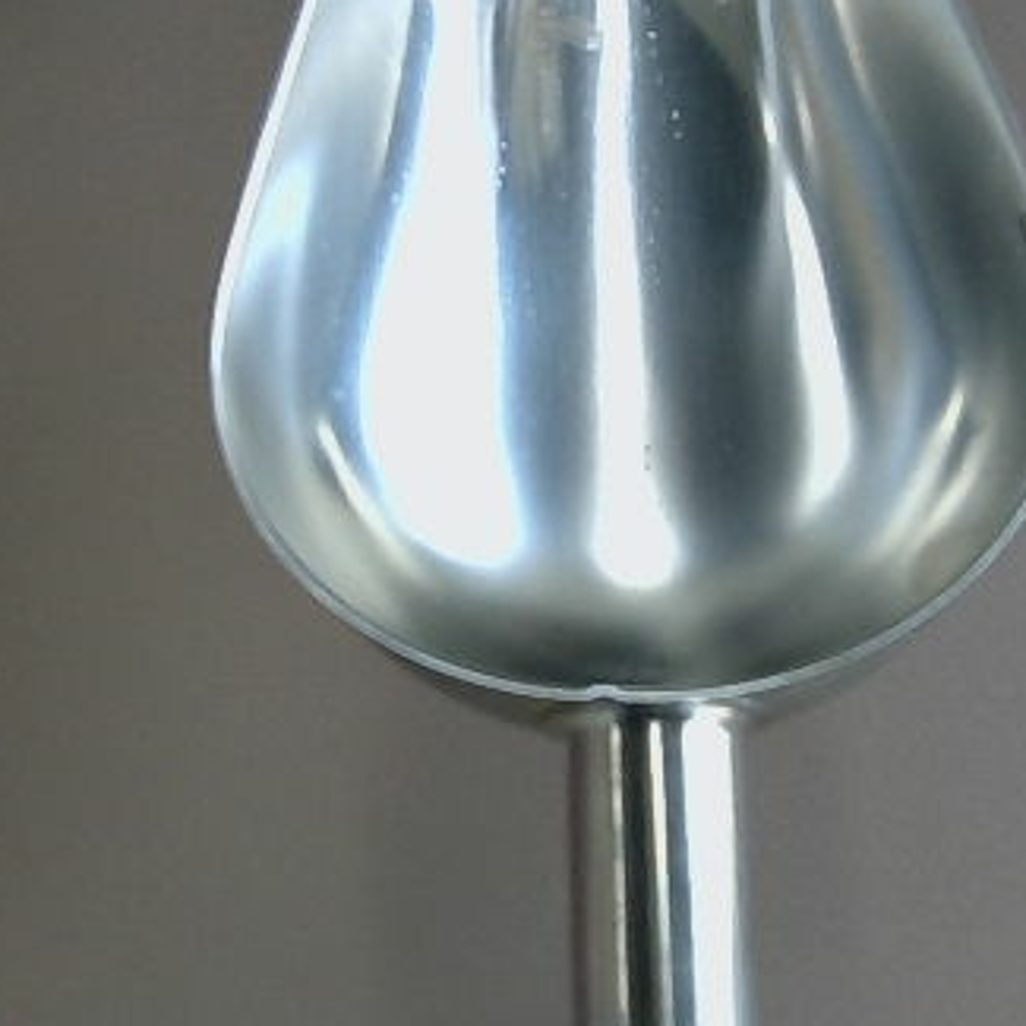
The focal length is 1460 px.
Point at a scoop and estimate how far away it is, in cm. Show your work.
Position in the image: (645, 320)
Edges: (214, 347), (954, 590)
Apparent size = √((954 - 214)² + (590 - 347)²) = 779 px
Physical size ≈ 8.2 cm
Depth = focal length × physical size / apparent size = 1460 × 8.2 / 779 = 15.4 cm
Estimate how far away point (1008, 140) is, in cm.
19.5
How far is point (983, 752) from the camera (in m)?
0.293
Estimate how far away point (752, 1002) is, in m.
0.291
